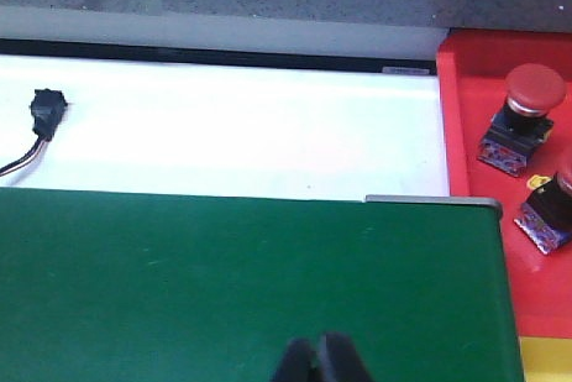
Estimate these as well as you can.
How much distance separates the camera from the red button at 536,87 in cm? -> 38.5
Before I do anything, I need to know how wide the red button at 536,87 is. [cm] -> 3.6
